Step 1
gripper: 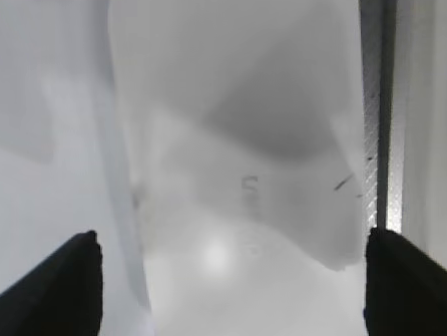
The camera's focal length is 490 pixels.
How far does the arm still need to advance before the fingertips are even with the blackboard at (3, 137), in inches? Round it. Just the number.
2

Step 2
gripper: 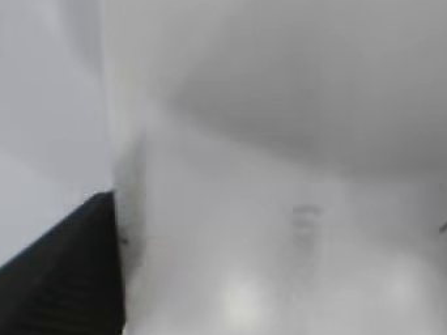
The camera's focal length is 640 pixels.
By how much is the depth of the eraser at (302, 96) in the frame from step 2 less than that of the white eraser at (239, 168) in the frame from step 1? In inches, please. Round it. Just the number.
1

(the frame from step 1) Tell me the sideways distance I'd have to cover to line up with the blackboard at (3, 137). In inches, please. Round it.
3 left

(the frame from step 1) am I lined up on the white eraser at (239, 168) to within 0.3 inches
no

